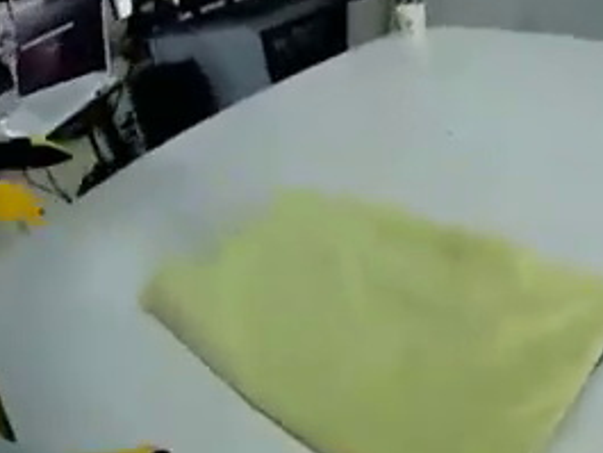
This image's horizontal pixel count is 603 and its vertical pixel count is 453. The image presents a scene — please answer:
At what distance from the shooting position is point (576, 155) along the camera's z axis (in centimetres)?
49.1

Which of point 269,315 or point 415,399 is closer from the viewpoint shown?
point 415,399

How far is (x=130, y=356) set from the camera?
0.39m

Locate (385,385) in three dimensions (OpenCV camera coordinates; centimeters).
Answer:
(5.4, 10.7, 30.6)

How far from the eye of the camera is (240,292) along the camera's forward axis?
0.43 metres

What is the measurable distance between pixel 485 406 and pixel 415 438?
4.9 cm

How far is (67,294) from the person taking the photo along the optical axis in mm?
503

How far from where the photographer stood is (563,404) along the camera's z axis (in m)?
0.25

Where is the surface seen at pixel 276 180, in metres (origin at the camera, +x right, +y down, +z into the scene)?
(-0.032, -0.056, 0.601)

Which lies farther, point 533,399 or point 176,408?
point 176,408

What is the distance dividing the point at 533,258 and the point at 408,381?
0.16m

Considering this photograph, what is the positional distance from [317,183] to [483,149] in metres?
0.21

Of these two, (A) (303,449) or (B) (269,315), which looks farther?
(B) (269,315)

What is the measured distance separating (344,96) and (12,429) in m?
0.70

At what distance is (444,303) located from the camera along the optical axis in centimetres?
34.8

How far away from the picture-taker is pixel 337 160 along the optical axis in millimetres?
606

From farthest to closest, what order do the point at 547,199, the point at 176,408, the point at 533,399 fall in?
the point at 547,199, the point at 176,408, the point at 533,399

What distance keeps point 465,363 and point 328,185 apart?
30.3 cm

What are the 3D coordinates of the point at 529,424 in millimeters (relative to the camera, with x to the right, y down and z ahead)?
(131, 119, 245)

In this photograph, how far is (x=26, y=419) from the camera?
357mm

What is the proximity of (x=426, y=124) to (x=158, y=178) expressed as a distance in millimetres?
399

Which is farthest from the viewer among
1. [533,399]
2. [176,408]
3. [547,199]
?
[547,199]

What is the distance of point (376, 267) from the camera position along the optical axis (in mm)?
403
